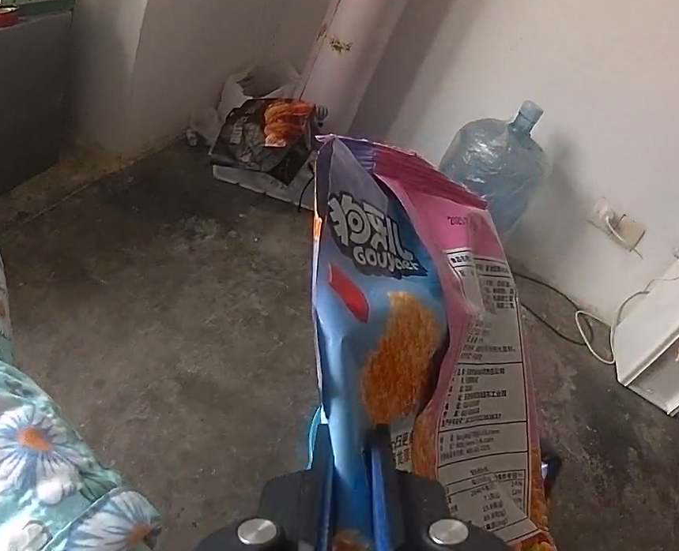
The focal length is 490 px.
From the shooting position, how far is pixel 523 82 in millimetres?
1246

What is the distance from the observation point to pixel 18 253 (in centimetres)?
85.0

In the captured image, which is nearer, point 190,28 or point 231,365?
point 231,365

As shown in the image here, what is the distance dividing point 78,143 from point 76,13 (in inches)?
14.45

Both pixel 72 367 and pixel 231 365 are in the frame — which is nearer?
pixel 72 367

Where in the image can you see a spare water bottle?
(498, 166)

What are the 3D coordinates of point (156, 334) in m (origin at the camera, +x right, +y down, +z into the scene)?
(-0.335, 0.103, 0.843)

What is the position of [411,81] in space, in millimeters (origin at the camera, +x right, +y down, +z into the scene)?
(211, -588, 1374)

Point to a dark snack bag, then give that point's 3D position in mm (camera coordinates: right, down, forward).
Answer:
(265, 134), at (-175, -338, 1119)

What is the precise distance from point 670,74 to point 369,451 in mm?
1461

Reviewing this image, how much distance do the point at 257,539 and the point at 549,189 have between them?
1.47m

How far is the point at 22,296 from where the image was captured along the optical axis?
0.79 m

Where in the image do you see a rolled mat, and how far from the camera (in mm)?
(368, 16), 1130 mm

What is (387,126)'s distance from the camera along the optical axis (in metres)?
1.47

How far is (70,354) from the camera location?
746 millimetres

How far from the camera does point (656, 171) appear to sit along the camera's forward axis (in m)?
1.19

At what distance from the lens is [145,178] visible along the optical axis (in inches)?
45.91

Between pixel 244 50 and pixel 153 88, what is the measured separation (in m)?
0.37

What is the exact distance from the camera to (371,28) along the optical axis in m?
1.15

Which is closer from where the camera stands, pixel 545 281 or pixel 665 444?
pixel 665 444
